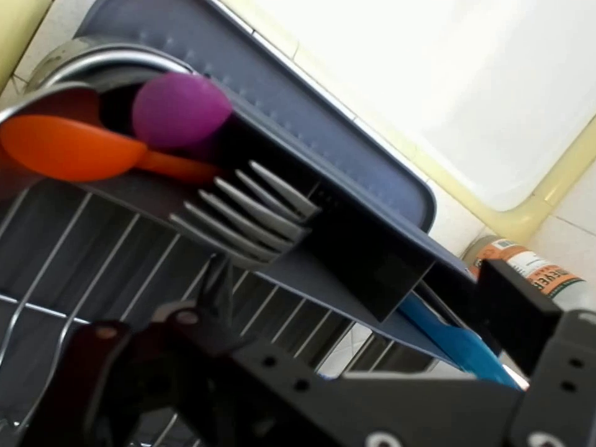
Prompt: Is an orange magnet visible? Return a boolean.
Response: False

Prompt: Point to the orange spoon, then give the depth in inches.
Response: x=70, y=148, 5.0 inches

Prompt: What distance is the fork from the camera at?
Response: 7.1 inches.

